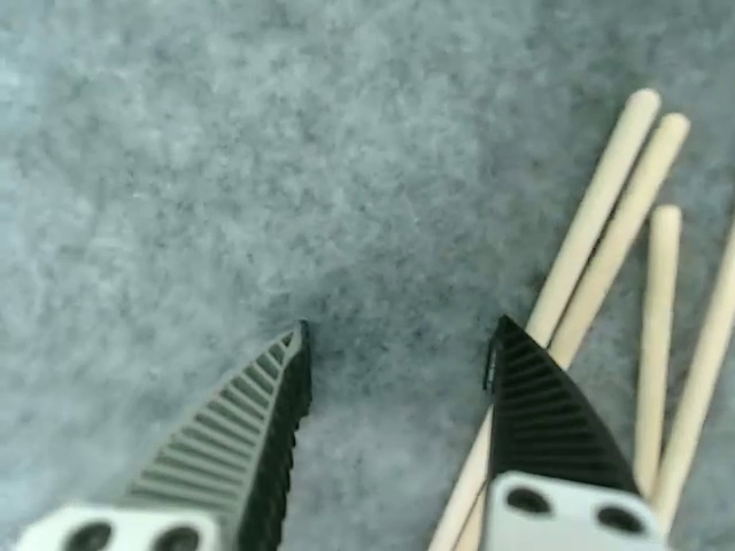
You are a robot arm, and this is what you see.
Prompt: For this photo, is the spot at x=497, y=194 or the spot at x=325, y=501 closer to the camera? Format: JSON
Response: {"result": "spot at x=497, y=194"}

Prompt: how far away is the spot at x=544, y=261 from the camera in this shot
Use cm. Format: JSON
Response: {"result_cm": 11.4}

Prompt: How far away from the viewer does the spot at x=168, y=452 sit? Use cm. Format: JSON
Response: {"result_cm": 8.8}

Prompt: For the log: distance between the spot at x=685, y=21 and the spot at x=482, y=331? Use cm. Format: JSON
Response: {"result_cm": 7.3}

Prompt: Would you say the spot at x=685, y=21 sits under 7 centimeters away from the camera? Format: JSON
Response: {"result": false}

